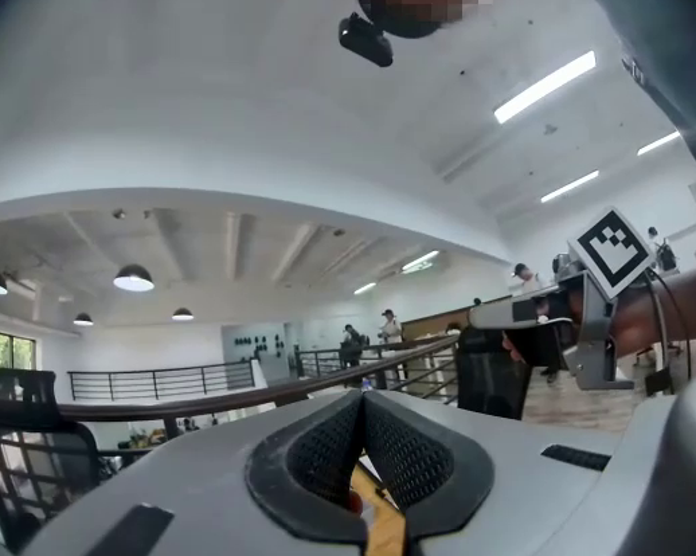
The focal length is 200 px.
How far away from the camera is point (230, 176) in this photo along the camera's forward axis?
44.53 inches

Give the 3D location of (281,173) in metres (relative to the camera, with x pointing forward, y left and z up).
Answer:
(1.350, 0.476, 0.747)

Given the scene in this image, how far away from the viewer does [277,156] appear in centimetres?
135.9

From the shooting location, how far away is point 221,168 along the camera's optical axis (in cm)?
110.5

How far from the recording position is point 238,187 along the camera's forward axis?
115.0cm

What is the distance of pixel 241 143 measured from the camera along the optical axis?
1.209m

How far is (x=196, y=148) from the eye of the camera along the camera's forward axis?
103.0cm

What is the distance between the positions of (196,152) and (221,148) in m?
0.162

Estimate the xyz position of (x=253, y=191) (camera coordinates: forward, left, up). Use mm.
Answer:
(1203, 607, 560)

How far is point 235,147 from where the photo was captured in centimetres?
118.4

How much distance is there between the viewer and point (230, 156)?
1.153m

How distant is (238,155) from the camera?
118.7 cm

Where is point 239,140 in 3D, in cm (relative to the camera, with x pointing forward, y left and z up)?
(120.8, 76.3, 97.7)
